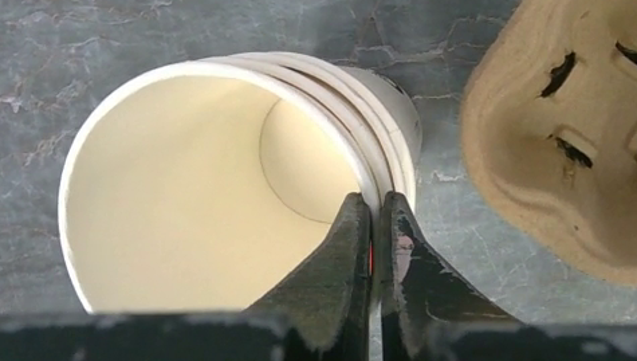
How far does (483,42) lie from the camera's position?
0.268m

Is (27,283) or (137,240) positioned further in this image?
(27,283)

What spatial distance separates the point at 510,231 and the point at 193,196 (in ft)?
0.532

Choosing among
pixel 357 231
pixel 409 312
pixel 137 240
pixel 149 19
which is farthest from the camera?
pixel 149 19

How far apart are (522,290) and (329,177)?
0.421 ft

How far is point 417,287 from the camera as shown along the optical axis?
88mm

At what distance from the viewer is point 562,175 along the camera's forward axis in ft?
0.706

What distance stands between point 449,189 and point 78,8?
226mm

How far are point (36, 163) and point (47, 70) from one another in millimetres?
57

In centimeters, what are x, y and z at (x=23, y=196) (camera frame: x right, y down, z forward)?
(-17.6, 0.9, 37.2)

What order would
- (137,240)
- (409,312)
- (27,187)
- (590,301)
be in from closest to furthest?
(409,312)
(137,240)
(590,301)
(27,187)

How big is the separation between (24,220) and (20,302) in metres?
0.055

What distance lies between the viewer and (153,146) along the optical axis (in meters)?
0.183

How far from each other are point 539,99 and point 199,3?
183mm

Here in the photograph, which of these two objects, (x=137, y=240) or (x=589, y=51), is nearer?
(x=137, y=240)

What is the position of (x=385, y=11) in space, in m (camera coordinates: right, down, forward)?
(0.033, -0.083, 0.278)

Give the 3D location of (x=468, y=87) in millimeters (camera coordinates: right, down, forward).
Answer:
(54, -33, 202)

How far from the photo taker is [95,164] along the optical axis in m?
0.165

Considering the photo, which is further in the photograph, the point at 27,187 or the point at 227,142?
the point at 27,187

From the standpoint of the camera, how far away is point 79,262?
16.7cm

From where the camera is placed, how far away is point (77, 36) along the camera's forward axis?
334 mm

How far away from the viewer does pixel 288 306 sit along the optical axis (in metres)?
0.083

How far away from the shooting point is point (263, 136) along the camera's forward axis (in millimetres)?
241
